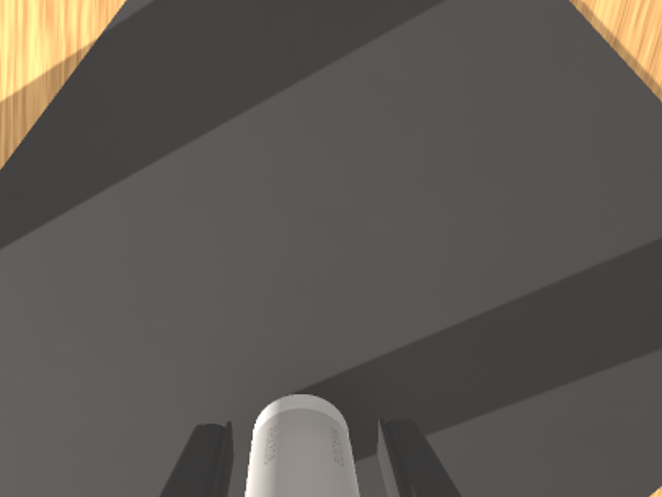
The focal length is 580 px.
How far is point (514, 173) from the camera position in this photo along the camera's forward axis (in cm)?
27.5

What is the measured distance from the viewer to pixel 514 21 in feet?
0.85

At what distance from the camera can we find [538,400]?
0.30 metres

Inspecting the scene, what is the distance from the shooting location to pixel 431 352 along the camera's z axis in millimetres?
293

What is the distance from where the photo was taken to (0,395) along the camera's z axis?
0.28 m

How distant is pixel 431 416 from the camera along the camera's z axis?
11.85 inches

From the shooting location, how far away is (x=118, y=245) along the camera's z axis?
10.63 inches

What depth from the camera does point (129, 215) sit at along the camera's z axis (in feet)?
0.88

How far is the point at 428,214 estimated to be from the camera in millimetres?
277

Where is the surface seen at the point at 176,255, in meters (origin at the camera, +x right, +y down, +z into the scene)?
(-0.074, 0.003, 0.273)
